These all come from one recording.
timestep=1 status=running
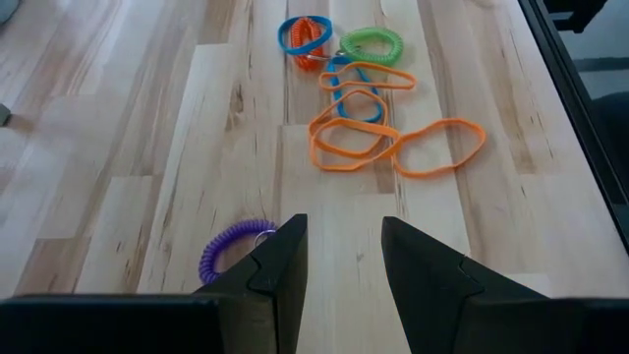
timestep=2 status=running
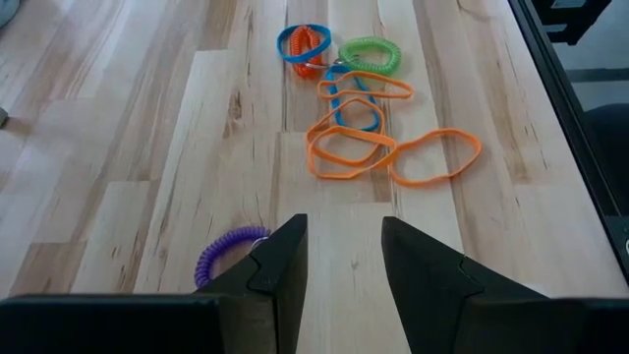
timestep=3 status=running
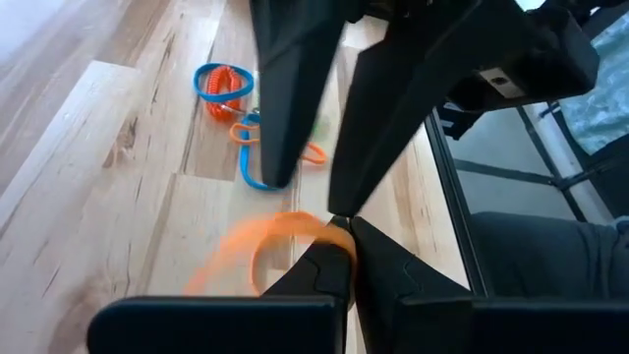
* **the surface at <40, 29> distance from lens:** 269 mm
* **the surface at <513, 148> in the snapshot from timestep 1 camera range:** 234 mm
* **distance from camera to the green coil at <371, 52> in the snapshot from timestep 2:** 294 mm
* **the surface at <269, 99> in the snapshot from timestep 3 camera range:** 87 mm
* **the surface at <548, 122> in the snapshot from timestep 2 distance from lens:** 250 mm
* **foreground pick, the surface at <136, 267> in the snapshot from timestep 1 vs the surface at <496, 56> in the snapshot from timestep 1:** the surface at <136, 267> in the snapshot from timestep 1
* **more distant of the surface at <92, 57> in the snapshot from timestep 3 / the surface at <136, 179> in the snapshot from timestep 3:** the surface at <92, 57> in the snapshot from timestep 3
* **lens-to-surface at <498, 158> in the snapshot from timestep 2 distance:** 239 mm
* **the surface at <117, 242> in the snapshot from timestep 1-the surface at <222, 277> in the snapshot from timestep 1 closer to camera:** the surface at <222, 277> in the snapshot from timestep 1
